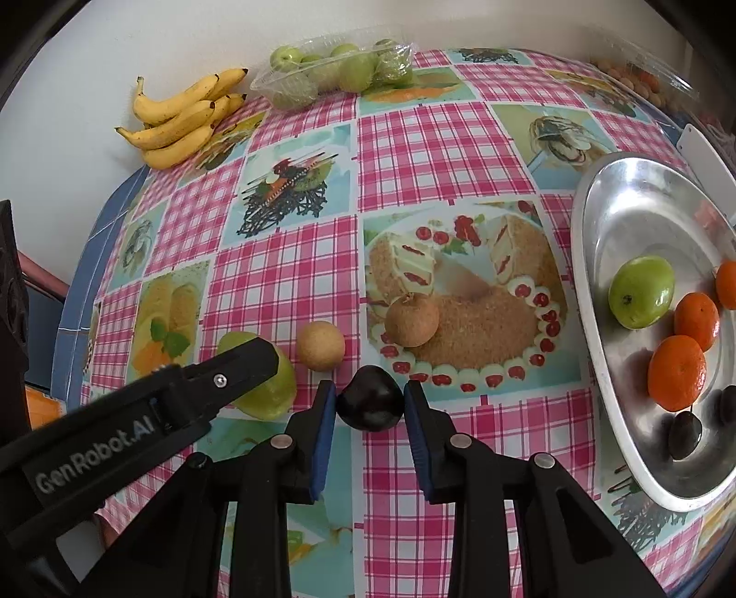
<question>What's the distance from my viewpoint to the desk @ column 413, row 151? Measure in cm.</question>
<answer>It's 18.5 centimetres away.</answer>
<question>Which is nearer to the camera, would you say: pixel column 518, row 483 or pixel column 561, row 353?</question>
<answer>Pixel column 518, row 483 is nearer the lens.</answer>
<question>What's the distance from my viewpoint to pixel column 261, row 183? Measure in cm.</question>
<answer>I'd say 22.0 centimetres.</answer>
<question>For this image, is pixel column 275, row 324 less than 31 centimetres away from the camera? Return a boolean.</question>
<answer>True</answer>
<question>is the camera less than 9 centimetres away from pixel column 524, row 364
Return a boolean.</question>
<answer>False</answer>
